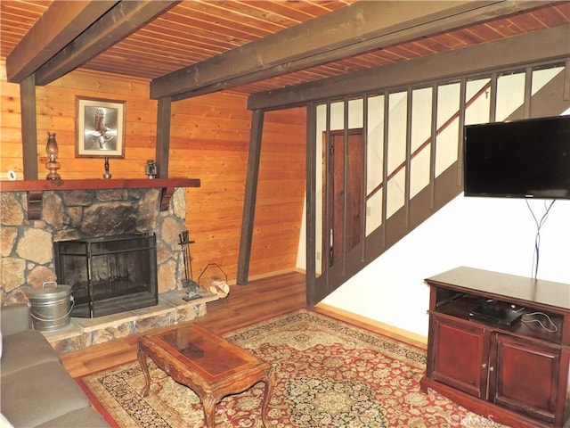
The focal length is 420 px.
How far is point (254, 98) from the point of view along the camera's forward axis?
498 centimetres

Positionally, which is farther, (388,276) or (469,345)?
(388,276)

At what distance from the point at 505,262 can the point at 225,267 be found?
11.0ft

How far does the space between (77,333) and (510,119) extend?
12.6 ft

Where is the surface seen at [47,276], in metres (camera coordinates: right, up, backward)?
(-2.10, -0.56, -3.68)

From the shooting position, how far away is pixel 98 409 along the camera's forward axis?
2.61 meters

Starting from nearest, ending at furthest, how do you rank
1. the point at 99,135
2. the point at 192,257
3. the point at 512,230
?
1. the point at 512,230
2. the point at 99,135
3. the point at 192,257

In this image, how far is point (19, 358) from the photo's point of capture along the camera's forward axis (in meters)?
2.31

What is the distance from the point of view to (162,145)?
423 cm

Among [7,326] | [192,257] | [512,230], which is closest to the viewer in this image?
[7,326]

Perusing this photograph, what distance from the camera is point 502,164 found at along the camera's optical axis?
2.92m

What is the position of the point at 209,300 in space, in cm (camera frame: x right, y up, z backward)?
(-79, -90, -436)

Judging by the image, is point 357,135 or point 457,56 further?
point 357,135

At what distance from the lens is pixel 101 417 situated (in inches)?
72.1

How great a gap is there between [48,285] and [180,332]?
5.13ft

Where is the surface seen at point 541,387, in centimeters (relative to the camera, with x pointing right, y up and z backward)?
(150, -101, -242)

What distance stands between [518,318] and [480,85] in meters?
2.12

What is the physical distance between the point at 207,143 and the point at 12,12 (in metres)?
2.57

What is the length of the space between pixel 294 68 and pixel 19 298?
298 centimetres

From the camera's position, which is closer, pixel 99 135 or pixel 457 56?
pixel 457 56

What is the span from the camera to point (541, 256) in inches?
118

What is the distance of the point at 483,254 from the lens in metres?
3.30

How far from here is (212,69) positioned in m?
3.28
